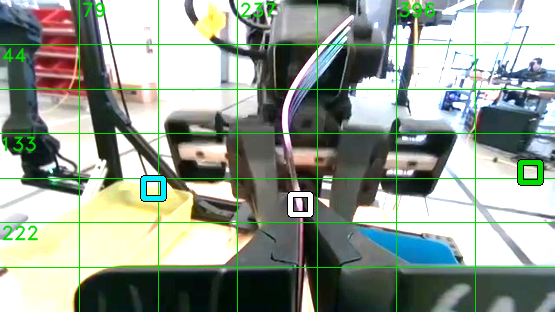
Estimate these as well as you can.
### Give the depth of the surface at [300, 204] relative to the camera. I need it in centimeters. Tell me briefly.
Somewhere near 10 centimeters.

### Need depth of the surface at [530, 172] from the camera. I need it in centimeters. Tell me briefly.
It's roughly 321 centimeters from the lens.

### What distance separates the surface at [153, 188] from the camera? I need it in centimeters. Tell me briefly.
It's roughly 61 centimeters from the lens.

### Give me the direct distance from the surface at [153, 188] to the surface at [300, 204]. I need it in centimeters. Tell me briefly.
The distance is about 58 centimeters.

